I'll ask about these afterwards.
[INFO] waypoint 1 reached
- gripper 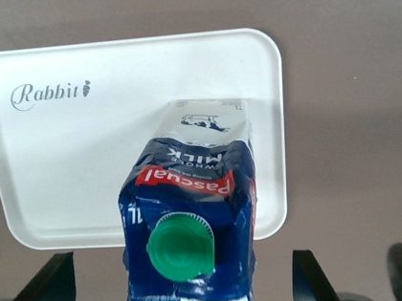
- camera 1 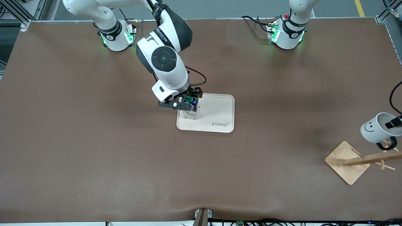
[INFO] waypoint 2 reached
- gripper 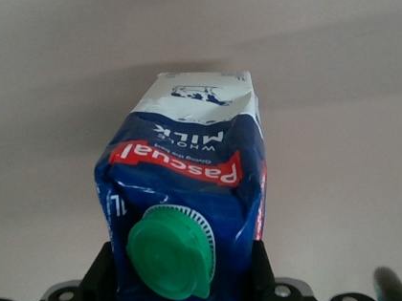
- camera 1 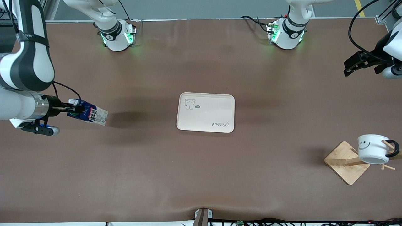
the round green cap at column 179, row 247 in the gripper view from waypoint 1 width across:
0.032 metres
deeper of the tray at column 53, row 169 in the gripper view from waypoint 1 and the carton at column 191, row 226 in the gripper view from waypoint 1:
the tray
